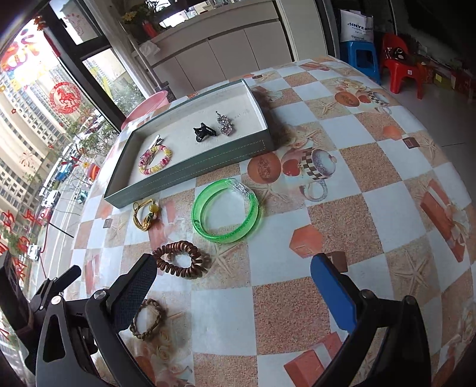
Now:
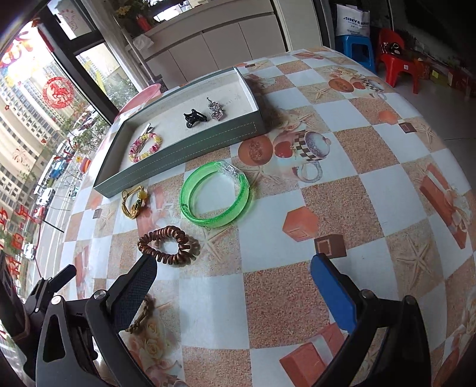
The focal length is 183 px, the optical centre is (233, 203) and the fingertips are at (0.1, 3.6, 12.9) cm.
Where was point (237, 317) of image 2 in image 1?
[246, 326]
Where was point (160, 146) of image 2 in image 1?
[170, 159]
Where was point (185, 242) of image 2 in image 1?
[197, 256]
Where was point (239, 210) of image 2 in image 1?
[249, 227]
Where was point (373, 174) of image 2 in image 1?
[376, 192]
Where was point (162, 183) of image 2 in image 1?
[173, 197]
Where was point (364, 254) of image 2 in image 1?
[364, 270]
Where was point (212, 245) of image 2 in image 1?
[223, 260]
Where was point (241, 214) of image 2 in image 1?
[251, 231]
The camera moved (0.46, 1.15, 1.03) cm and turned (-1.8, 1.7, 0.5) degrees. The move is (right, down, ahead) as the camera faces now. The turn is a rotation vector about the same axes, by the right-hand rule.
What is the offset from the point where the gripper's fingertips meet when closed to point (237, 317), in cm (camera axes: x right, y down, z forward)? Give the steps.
Same point in image 1: (246, 326)
Lens distortion: too large to triangulate
Depth by eye ≈ 12.6 cm
Right of the camera ≈ 0.4 cm
Down from the camera ≈ 9.1 cm
Offset = (right, down, depth) − fingertips = (0.4, 9.1, 12.6) − (0.1, 3.6, 12.9) = (0.3, 5.5, -0.3) cm
Between the fingers? no
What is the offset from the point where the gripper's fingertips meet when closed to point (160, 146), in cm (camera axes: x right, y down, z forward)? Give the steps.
Same point in image 1: (170, 159)
Lens distortion: small
Corrected for the turn = (170, 159) rotated by (1.8, -1.7, -0.5) degrees = (163, 153)
Parallax in y = 153 − 146 = 7 px, too small to triangulate
Depth by eye ≈ 27.6 cm
Right of the camera ≈ -12.1 cm
Down from the camera ≈ -9.4 cm
Offset = (right, down, depth) − fingertips = (-12.1, -9.4, 27.6) − (0.1, 3.6, 12.9) = (-12.2, -13.0, 14.7) cm
Between the fingers? no
